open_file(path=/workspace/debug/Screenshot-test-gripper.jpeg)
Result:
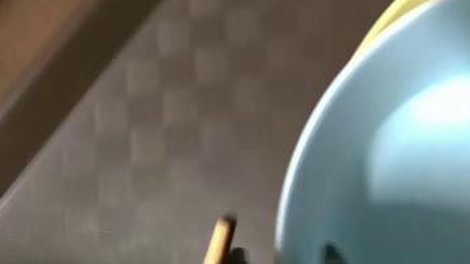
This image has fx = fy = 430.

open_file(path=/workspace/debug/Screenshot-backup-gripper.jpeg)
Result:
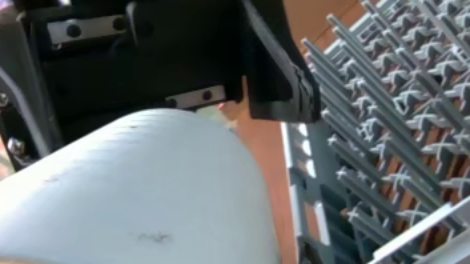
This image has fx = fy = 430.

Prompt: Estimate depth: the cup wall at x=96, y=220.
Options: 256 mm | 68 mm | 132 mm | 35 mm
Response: 68 mm

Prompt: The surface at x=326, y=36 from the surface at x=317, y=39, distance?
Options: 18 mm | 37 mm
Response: 37 mm

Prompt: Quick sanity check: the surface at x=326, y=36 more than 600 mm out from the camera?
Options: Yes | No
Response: Yes

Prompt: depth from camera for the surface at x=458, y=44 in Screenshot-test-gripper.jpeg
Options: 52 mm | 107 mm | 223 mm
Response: 107 mm

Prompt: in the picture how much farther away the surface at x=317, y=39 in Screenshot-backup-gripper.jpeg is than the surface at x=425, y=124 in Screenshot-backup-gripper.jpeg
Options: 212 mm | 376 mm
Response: 376 mm

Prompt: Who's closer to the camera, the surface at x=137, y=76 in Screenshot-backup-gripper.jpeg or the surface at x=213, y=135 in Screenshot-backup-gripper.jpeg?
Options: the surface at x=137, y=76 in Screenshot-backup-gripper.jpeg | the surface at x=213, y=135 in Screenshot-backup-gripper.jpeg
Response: the surface at x=213, y=135 in Screenshot-backup-gripper.jpeg

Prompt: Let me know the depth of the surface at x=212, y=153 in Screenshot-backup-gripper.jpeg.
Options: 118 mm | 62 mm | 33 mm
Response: 118 mm

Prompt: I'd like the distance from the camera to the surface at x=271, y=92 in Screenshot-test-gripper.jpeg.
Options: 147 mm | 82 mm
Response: 147 mm

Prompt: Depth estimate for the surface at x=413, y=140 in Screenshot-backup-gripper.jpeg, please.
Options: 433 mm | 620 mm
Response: 433 mm

